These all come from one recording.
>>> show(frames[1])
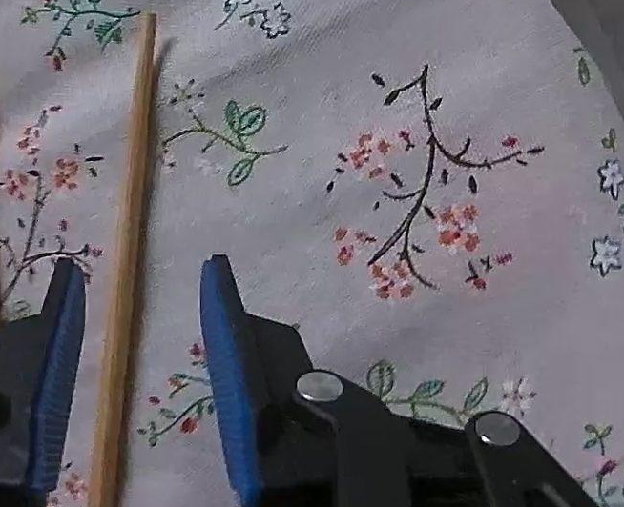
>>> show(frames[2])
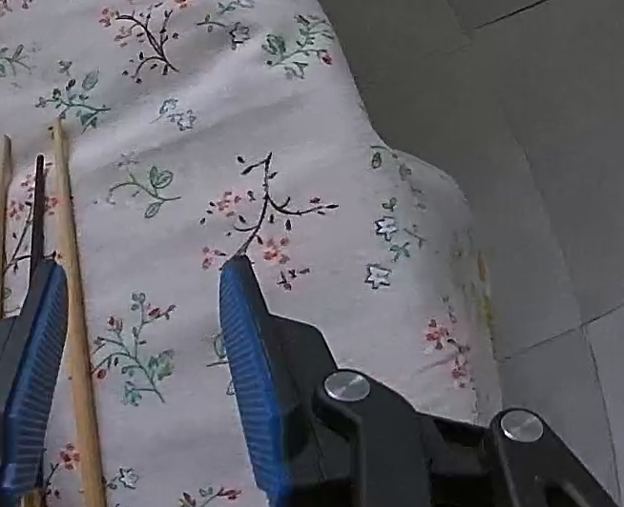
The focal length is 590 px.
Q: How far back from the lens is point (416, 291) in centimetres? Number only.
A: 21.2
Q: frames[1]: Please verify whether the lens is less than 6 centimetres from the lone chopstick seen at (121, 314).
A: No.
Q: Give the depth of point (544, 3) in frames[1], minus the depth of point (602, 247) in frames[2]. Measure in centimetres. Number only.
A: -36.3
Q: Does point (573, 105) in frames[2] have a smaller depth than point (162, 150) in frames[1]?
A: No.
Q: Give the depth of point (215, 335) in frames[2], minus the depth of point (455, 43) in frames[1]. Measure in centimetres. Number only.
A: 8.7
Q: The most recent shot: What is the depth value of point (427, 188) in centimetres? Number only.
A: 23.9
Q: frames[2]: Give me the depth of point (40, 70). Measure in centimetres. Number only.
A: 26.7
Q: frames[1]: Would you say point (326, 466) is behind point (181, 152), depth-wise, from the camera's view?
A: No.
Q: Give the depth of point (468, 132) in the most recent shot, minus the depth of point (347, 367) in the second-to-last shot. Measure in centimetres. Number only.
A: 38.6
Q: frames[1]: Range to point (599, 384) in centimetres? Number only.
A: 13.6
